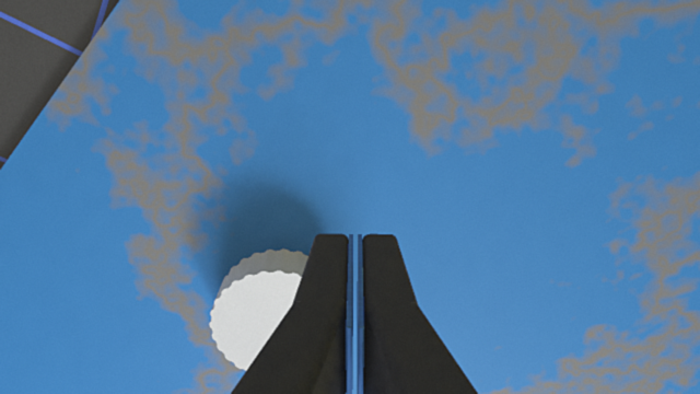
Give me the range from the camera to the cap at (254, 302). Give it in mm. 154
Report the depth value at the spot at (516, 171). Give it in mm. 148
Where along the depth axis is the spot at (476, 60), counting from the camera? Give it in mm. 135
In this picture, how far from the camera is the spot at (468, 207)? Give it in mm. 153
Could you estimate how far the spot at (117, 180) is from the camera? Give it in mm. 151
